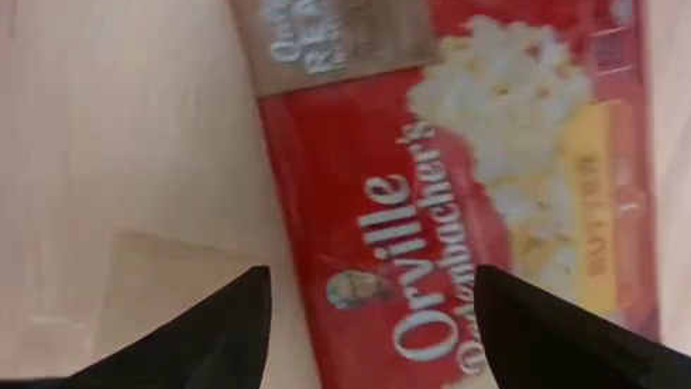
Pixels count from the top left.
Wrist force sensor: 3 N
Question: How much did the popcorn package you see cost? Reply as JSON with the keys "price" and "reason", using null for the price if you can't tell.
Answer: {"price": null, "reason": "The photo doesn't show what the package cost."}

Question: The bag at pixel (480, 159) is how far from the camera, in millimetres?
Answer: About 128 millimeters

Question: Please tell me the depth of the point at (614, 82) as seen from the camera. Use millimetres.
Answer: About 134 millimeters

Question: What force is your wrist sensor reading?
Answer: My wrist force sensor is reading 3 N.

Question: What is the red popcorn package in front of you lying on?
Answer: A pale surface

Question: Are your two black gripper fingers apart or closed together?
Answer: Apart

